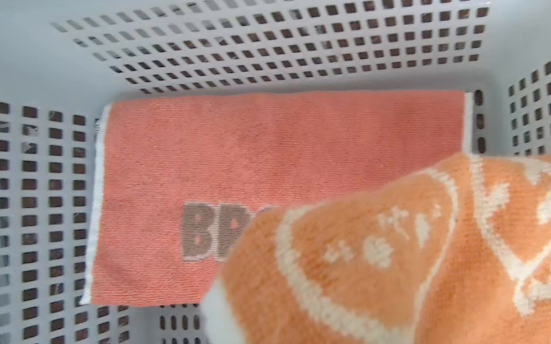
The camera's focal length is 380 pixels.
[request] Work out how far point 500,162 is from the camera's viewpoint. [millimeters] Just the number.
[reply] 107
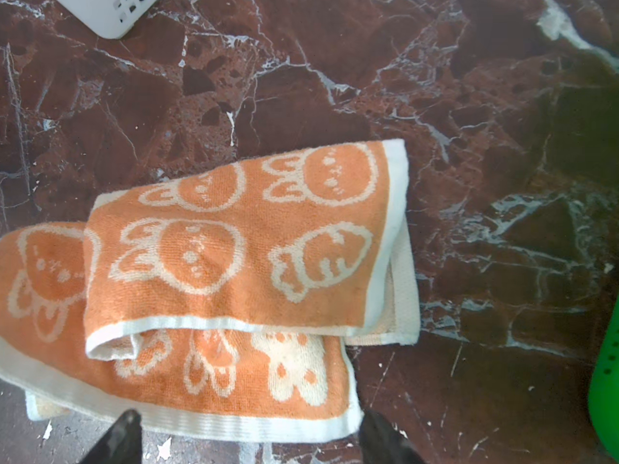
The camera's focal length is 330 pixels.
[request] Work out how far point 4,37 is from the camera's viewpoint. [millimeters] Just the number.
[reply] 250
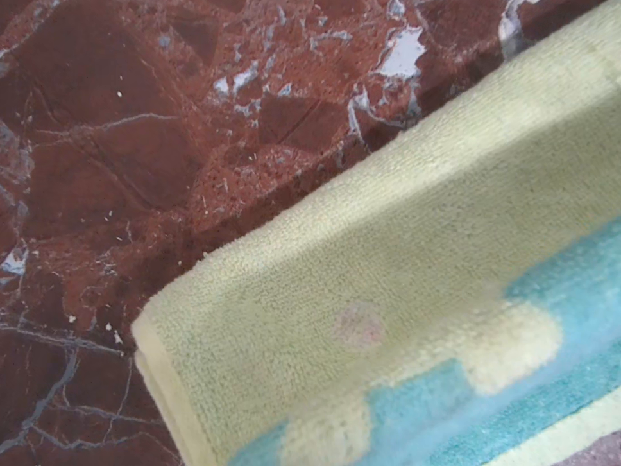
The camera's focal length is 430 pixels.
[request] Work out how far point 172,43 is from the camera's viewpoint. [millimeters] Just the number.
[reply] 179
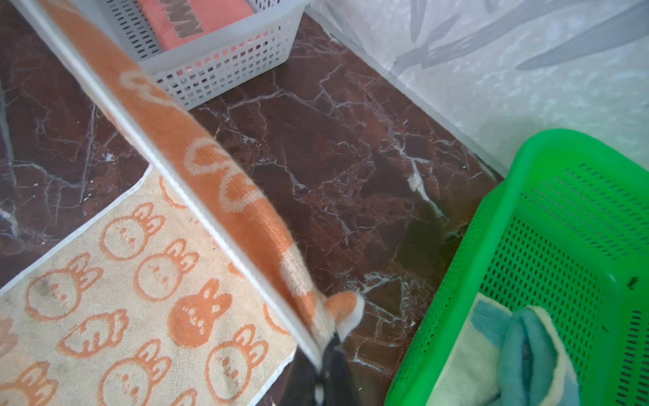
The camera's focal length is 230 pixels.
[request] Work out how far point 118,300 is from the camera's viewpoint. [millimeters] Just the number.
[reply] 240
